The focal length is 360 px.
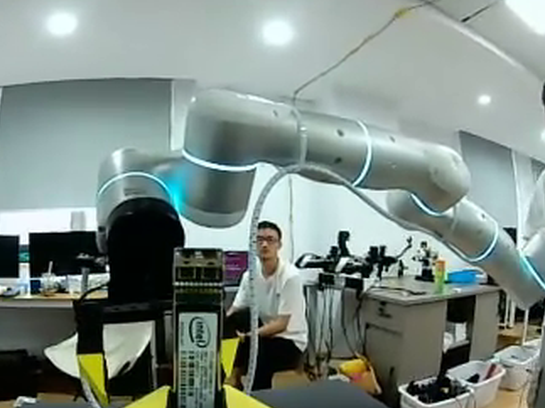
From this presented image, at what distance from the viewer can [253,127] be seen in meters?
0.410

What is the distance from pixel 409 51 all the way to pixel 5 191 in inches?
143.65

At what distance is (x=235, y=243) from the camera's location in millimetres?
3129

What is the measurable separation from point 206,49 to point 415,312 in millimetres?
2322

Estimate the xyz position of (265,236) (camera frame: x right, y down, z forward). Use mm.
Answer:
(-39, 192, 2079)

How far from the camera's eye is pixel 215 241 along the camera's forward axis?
120.93 inches

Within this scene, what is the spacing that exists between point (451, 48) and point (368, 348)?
2.313 metres

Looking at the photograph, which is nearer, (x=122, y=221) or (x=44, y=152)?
(x=122, y=221)

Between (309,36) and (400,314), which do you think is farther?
(309,36)

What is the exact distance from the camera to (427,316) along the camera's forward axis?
1877 millimetres

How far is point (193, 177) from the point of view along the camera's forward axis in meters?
0.429

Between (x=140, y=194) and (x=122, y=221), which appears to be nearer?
(x=122, y=221)

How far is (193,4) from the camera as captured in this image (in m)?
1.936

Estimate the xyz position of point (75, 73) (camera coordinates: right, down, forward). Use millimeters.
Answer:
(-1619, -1203, 2587)

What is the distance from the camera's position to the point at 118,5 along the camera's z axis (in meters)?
1.818

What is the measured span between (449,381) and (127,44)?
121.55 inches

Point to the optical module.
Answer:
(196, 336)

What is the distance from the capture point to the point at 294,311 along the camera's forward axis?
204.3 centimetres
